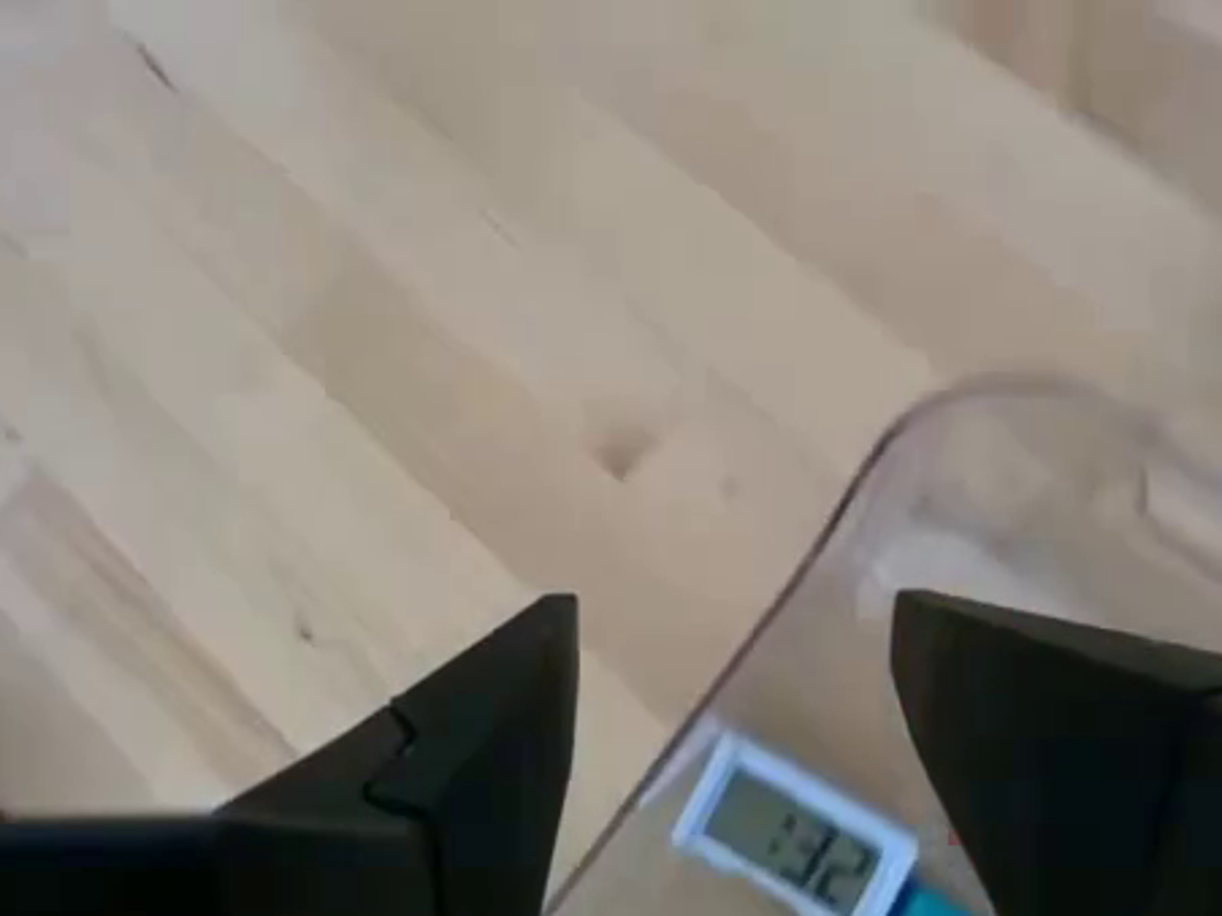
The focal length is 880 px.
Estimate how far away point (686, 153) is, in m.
0.304
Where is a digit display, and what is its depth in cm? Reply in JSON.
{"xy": [803, 846], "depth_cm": 25.1}
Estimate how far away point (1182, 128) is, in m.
0.279
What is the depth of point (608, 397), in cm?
29.5
